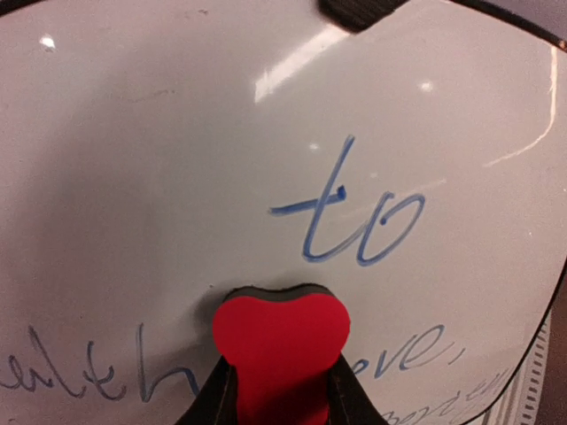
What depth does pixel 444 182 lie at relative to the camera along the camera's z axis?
0.097 meters

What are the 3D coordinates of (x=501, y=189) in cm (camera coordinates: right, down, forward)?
(9.3, -0.8, 10.4)

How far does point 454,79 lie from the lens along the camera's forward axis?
0.281 ft

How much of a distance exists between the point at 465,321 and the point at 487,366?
0.228 feet

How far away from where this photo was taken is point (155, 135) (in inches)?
3.06

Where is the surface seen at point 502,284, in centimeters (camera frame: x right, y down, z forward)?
(11.4, 3.9, 12.3)

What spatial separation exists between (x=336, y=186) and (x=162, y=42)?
6.6 cm

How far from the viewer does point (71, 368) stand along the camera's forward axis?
98 millimetres

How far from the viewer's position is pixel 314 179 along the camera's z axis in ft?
0.295

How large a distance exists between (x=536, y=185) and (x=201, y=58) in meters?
0.150

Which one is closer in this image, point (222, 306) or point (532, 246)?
point (222, 306)

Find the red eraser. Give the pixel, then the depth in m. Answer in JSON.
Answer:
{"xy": [281, 337], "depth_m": 0.077}

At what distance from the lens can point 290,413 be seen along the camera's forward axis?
8.1 centimetres

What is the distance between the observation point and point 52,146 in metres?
0.073

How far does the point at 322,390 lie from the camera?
0.079m

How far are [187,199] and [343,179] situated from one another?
1.86 inches

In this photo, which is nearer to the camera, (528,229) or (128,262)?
(128,262)
